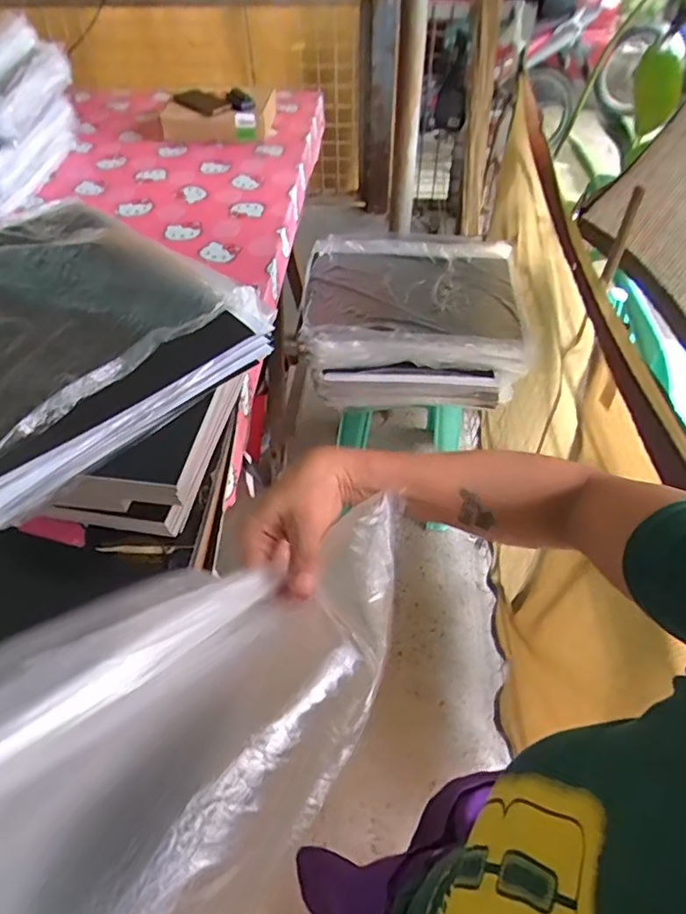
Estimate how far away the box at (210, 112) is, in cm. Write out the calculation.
Endpoints: (159, 117), (275, 114)
True size ≈ 30.8 cm
Size in the image = √((275 - 159)² + (117 - 114)²) = 116 px
Focal length ≈ 550 px
Distance from the camera = focal length × true size / size in the image = 550 × 30.8 / 116 = 146.0 cm
